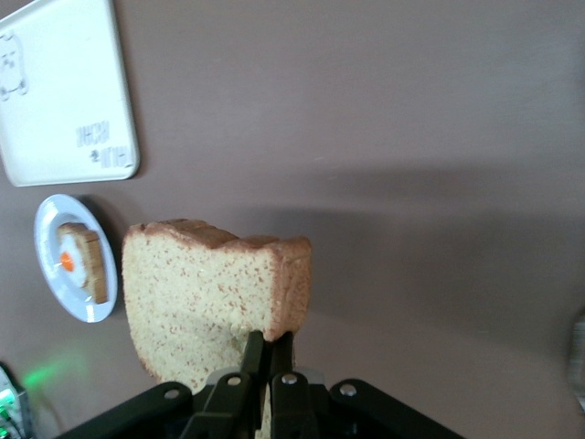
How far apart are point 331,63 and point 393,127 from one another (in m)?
0.085

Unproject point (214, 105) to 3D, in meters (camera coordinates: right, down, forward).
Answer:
(-0.093, -0.133, 0.407)

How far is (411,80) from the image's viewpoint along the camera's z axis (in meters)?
0.299

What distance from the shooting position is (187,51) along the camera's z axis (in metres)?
0.409

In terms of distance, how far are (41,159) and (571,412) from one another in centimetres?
79.5

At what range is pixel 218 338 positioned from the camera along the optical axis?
163 mm

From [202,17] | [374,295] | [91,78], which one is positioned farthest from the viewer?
[91,78]

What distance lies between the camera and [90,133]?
529mm

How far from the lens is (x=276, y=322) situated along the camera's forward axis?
146 mm

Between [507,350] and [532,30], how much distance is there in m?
0.258

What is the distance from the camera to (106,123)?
0.505 meters

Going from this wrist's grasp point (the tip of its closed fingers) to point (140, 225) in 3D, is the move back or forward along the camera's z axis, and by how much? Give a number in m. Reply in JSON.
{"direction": "forward", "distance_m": 0.031}

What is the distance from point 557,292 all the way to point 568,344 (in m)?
0.045

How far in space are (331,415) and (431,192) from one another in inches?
9.71

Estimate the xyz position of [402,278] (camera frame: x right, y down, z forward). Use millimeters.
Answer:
(104, 56, 341)

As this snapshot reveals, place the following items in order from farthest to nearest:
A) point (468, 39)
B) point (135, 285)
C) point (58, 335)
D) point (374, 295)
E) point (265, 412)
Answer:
point (58, 335) > point (374, 295) > point (468, 39) > point (135, 285) > point (265, 412)

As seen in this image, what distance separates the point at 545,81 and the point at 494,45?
0.045 m

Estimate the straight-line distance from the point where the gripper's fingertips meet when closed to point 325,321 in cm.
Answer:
24.2

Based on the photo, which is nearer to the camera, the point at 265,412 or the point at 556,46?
the point at 265,412

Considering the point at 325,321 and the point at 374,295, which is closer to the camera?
the point at 374,295

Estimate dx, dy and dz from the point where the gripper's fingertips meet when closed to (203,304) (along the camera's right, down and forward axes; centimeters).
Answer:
(-3.2, -2.1, 0.2)

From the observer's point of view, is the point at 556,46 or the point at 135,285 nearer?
the point at 135,285

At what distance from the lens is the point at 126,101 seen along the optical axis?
473mm

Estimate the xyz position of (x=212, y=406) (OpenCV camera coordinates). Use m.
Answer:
(-0.024, 0.053, 0.101)

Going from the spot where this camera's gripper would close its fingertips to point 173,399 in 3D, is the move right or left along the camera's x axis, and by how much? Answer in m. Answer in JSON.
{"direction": "left", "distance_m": 0.026}

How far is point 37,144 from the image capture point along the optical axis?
24.06 inches

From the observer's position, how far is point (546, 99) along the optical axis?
257 millimetres
